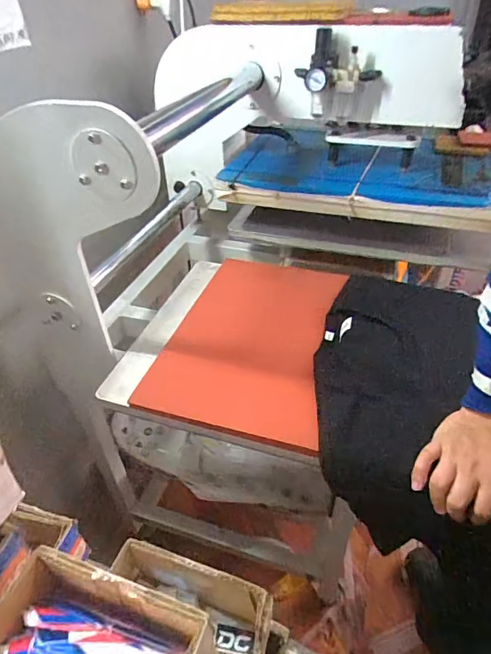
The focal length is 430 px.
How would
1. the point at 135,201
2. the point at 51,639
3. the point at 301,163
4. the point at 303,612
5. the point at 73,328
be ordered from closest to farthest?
the point at 51,639, the point at 135,201, the point at 73,328, the point at 301,163, the point at 303,612

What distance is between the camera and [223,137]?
1006 millimetres

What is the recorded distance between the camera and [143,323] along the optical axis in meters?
0.96

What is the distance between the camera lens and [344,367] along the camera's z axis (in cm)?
64.3

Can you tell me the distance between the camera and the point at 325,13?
76.8 centimetres

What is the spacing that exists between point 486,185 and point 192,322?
63.7 centimetres

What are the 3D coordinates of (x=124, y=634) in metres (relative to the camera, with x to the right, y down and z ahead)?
(-0.092, 0.234, 0.327)

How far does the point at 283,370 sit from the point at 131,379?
23.5 centimetres

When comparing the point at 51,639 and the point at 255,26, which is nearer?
the point at 51,639

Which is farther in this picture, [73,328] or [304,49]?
[304,49]

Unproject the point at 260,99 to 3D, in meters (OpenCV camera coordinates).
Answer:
(0.032, -0.479, 0.905)

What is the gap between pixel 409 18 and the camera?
76.5 cm

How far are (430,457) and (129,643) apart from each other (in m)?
0.36

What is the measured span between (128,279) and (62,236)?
556 millimetres

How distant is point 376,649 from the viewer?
1.12 metres

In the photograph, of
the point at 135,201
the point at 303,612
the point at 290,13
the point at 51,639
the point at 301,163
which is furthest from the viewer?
the point at 303,612

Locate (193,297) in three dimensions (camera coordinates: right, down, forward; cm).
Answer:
(-10.4, -5.9, 86.4)

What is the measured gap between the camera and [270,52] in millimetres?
829

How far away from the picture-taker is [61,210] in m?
0.55

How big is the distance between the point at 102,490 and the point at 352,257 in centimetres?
84.6

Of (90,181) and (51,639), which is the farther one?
(90,181)

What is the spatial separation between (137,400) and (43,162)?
323 millimetres

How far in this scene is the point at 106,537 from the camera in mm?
1096
